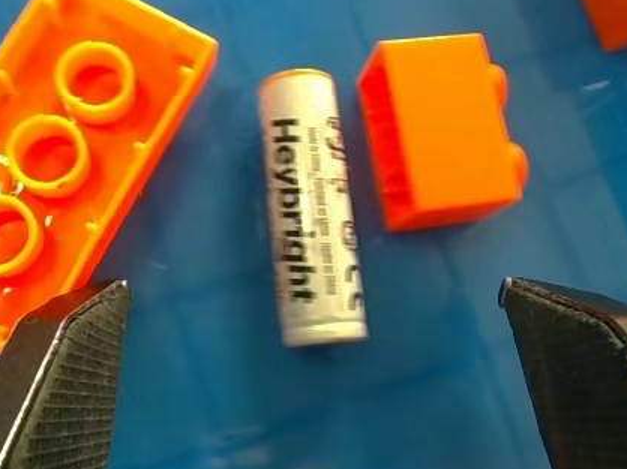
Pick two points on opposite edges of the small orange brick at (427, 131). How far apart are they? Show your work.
Physical span ≈ 2.4 cm
Opposite edges: (371, 143), (505, 115)
Apparent span = √((505 − 371)² + (143 − 115)²) = 137 px
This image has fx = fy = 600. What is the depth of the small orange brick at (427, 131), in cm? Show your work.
Depth = focal length × physical span ÷ apparent span = 600 × 2.4 ÷ 137 = 10.5 cm
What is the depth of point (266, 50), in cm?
12.7
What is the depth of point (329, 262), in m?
0.106
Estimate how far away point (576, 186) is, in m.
0.127
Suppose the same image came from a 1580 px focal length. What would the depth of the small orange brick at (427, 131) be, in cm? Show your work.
Depth = focal length × physical span ÷ apparent span = 1580 × 2.4 ÷ 137 = 27.7 cm
